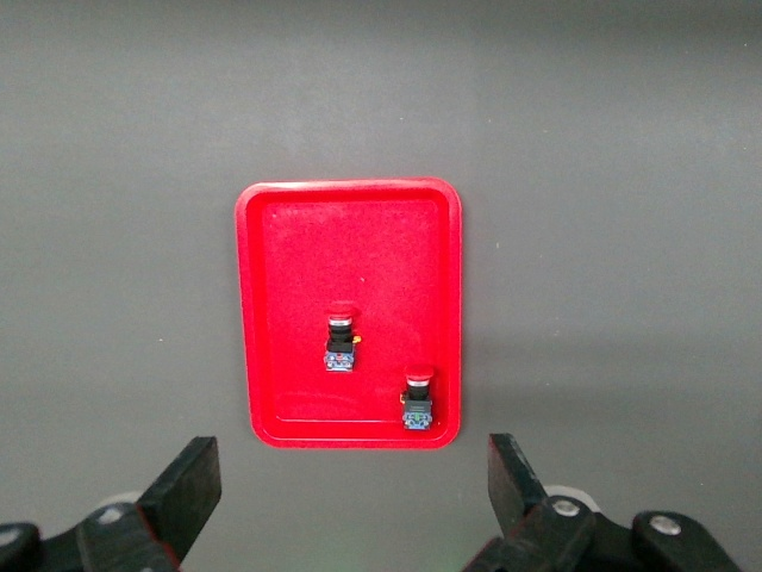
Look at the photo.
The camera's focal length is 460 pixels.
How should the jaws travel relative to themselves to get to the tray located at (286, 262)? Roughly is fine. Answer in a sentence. The tray located at (286, 262) is 11cm to the left, 6cm up and 42cm forward.
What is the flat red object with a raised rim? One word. Tray
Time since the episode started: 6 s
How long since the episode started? 6 seconds
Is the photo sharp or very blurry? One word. Sharp
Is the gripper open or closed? It is open
